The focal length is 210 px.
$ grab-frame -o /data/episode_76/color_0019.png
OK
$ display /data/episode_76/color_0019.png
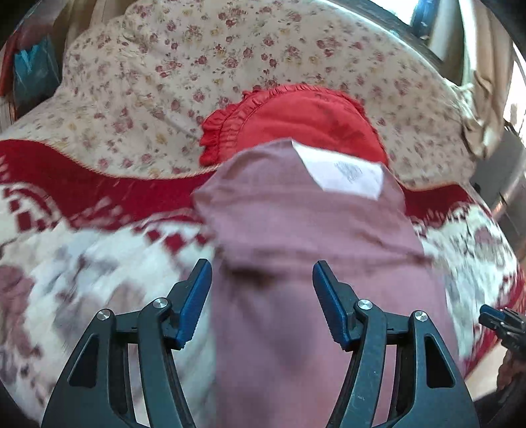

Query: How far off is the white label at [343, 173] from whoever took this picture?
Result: 30.8 centimetres
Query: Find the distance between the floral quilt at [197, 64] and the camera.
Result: 37.4 centimetres
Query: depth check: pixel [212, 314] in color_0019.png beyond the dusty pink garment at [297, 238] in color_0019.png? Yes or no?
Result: no
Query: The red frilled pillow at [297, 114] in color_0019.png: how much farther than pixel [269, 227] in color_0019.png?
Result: 9.1 centimetres
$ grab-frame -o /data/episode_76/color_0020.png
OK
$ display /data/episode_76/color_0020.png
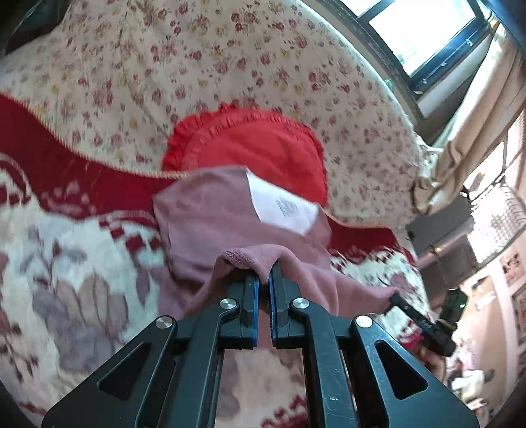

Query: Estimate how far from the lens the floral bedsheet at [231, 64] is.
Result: 38.6 centimetres
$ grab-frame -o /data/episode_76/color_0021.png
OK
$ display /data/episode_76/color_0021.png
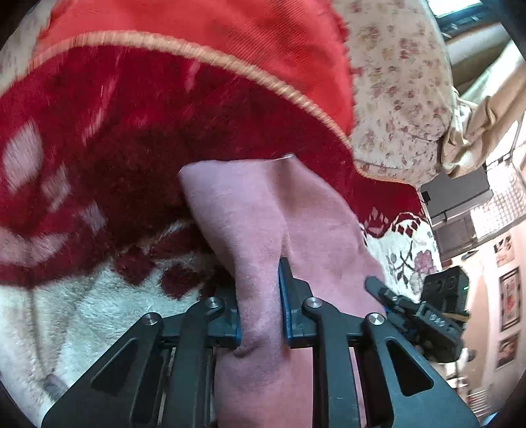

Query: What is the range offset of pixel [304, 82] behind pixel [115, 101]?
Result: 8.2 centimetres
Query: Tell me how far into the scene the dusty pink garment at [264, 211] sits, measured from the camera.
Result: 10.8 centimetres
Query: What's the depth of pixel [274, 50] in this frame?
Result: 12.5 centimetres
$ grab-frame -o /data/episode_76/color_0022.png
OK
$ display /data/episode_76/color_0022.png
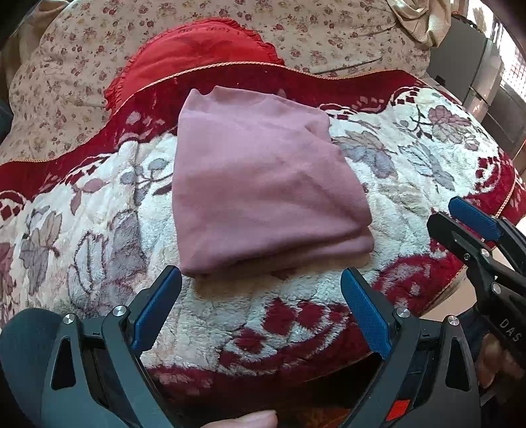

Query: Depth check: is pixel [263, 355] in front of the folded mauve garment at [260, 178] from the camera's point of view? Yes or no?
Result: yes
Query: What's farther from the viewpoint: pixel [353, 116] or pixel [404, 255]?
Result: pixel [353, 116]
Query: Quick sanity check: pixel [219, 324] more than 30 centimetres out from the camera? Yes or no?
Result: no
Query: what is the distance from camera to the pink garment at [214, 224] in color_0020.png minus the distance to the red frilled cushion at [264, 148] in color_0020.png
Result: -7.5 centimetres
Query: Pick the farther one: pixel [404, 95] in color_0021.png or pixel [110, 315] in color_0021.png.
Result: pixel [404, 95] in color_0021.png
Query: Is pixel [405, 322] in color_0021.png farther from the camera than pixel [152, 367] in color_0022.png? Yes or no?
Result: yes
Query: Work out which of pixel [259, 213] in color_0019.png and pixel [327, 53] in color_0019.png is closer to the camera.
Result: pixel [259, 213] in color_0019.png
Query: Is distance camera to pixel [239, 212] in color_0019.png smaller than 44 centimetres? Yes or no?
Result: yes
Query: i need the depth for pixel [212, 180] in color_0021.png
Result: 9.9 centimetres
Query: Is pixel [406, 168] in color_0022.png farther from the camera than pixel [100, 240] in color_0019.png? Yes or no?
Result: yes
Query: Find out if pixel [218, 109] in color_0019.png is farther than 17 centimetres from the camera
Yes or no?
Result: yes
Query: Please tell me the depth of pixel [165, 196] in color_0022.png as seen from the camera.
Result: 21.5 centimetres
